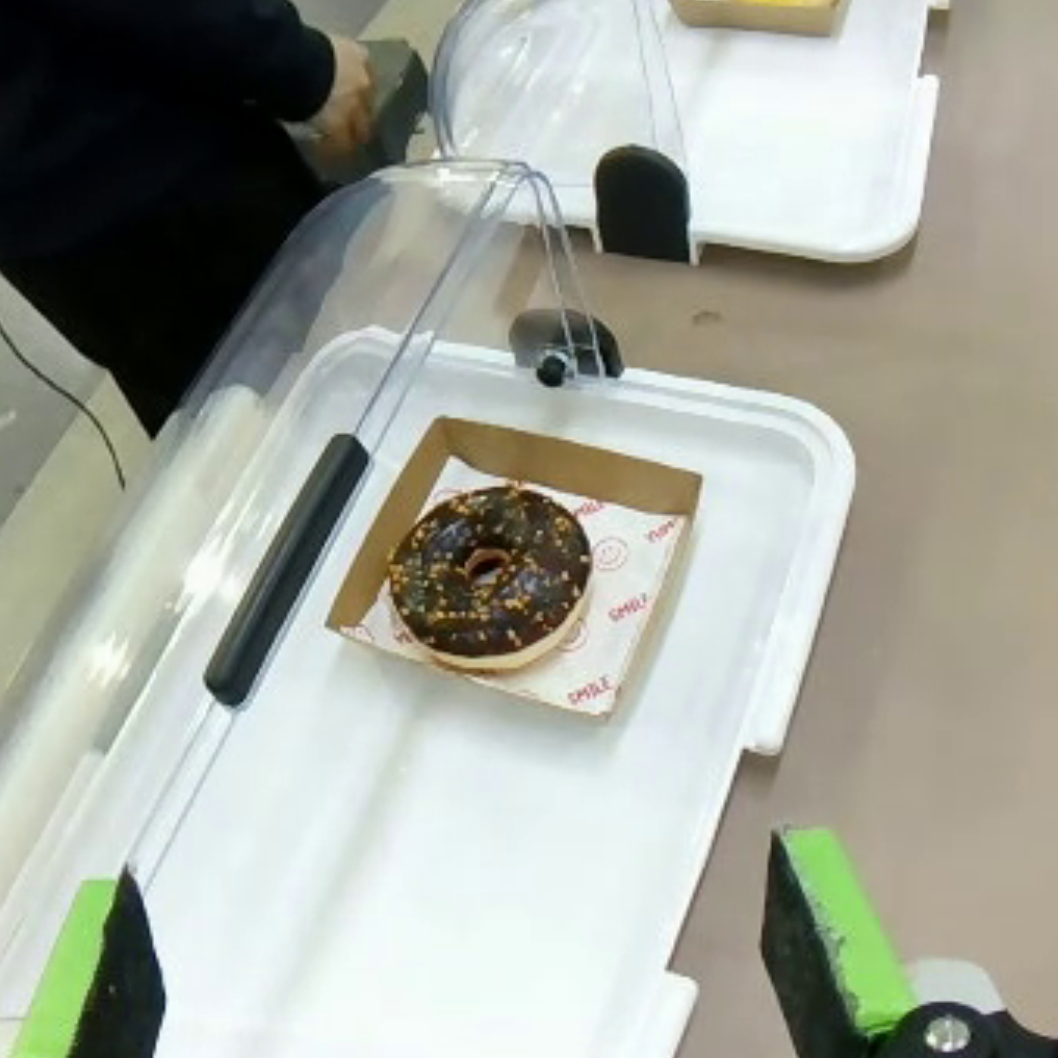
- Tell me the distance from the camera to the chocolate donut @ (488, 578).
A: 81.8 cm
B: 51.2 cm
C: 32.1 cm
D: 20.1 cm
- B
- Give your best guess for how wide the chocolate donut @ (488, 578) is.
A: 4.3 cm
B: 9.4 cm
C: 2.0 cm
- B
